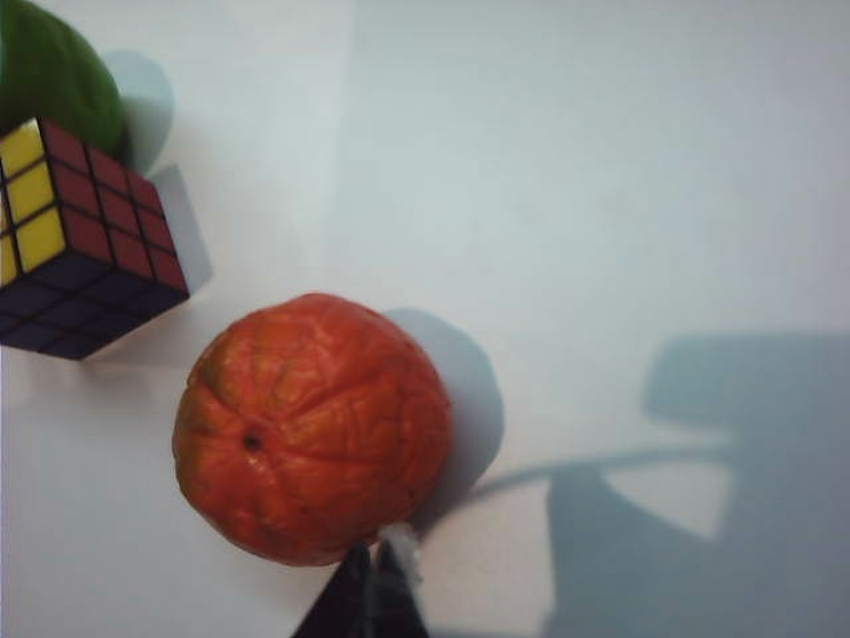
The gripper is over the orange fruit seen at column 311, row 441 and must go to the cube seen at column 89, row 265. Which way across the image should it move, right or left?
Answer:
left
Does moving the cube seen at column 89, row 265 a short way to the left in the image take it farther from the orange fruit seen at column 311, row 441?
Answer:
yes
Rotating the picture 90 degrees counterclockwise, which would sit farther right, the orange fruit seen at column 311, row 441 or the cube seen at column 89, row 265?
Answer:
the orange fruit
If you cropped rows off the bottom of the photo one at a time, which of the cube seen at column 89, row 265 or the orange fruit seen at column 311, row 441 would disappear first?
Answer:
the orange fruit
